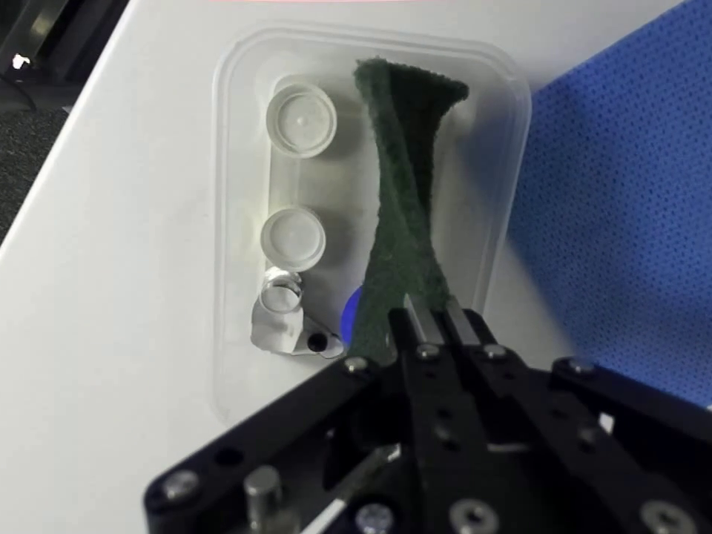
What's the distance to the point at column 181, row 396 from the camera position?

30.0 centimetres

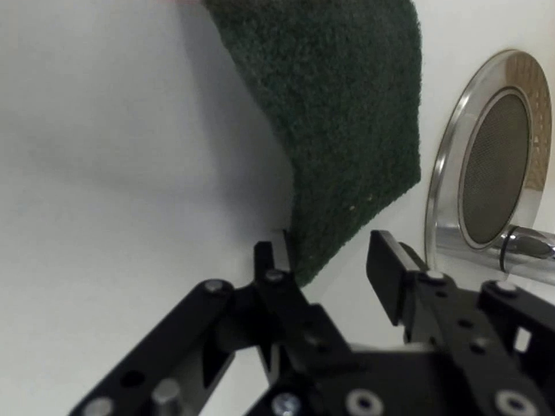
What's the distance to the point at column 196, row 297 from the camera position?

11.5 centimetres

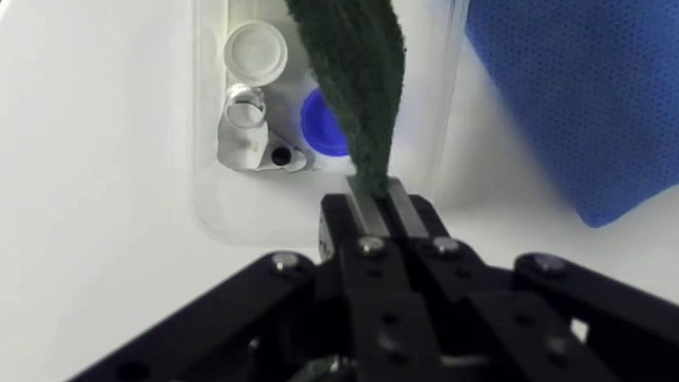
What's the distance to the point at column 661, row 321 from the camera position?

11.4 centimetres

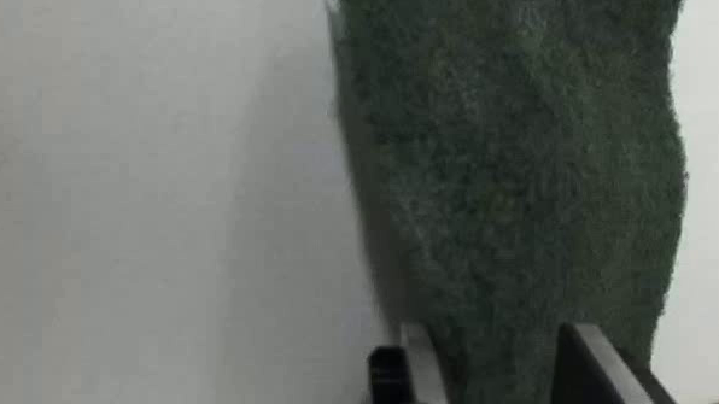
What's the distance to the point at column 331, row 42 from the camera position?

18.2 centimetres

